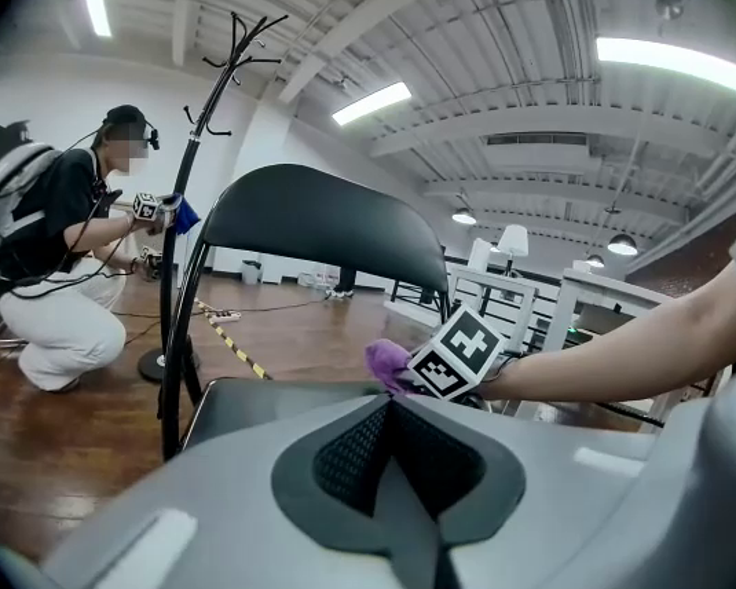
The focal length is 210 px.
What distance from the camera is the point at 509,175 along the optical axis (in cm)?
313.1

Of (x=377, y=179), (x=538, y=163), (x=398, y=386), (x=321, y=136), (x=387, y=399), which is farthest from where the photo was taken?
(x=377, y=179)

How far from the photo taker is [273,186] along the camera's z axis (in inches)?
12.19

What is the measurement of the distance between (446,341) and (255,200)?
1.097 ft

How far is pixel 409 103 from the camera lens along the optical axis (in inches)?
89.53

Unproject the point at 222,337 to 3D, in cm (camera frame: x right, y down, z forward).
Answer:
(-90.3, 26.3, 114.4)

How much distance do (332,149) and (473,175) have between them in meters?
2.83

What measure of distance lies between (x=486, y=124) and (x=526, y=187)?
5.973 ft

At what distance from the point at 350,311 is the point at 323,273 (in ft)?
4.57

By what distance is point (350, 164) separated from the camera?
3.37 metres

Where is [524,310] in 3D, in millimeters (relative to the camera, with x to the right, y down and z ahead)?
(897, 90, 1003)

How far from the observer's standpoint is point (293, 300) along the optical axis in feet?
7.80

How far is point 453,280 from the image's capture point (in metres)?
1.34

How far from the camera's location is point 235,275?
2.69 m

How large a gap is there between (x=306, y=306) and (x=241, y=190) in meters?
2.06

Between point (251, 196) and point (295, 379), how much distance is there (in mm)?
906

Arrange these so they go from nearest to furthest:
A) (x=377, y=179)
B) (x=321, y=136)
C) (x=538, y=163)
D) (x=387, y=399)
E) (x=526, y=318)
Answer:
(x=387, y=399) < (x=526, y=318) < (x=538, y=163) < (x=321, y=136) < (x=377, y=179)

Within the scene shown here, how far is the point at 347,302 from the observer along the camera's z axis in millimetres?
2901

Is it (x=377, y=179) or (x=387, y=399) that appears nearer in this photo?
(x=387, y=399)

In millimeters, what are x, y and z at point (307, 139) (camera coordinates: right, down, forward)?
(-988, -2428, 2800)

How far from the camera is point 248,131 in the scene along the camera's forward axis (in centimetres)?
215.9

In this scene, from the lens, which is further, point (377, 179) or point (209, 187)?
point (377, 179)

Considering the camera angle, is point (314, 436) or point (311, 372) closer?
point (314, 436)
